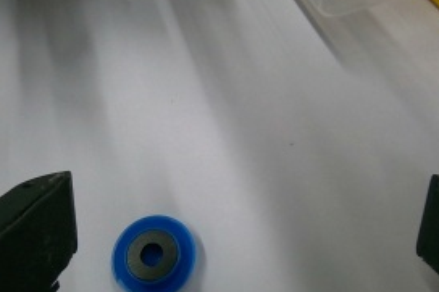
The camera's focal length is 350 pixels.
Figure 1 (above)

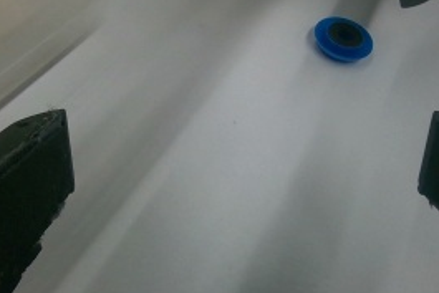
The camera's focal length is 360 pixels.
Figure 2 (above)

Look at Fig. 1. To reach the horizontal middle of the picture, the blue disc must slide right.
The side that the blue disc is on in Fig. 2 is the right.
